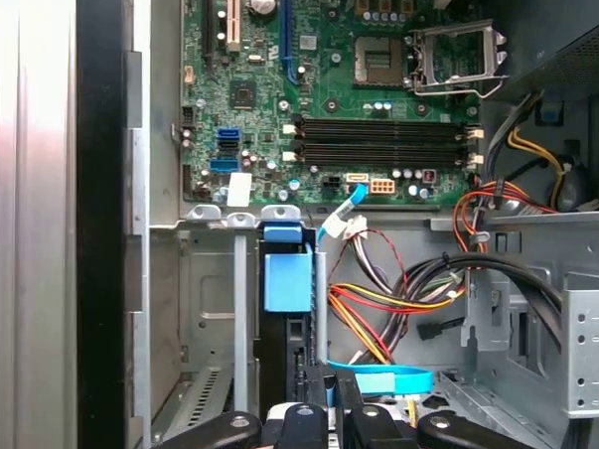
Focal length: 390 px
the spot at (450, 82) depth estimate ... 313 mm
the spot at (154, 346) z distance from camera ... 239 mm
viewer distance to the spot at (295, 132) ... 301 mm
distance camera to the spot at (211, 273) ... 328 mm
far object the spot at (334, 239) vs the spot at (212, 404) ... The spot at (334, 239)
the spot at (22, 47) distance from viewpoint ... 326 mm
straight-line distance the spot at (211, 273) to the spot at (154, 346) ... 96 mm
